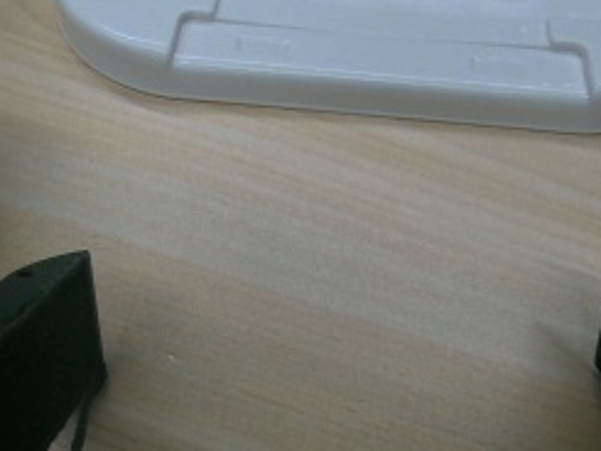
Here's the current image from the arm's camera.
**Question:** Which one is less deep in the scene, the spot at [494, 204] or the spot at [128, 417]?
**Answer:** the spot at [128, 417]

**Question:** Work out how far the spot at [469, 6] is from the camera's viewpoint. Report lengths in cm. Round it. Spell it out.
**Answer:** fourteen centimetres

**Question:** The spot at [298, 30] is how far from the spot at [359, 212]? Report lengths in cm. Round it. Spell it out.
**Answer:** five centimetres

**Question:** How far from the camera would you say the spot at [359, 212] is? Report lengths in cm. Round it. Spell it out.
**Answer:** eleven centimetres

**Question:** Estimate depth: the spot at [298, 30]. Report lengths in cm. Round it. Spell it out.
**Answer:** thirteen centimetres

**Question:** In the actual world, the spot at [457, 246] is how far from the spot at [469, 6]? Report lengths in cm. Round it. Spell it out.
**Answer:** seven centimetres

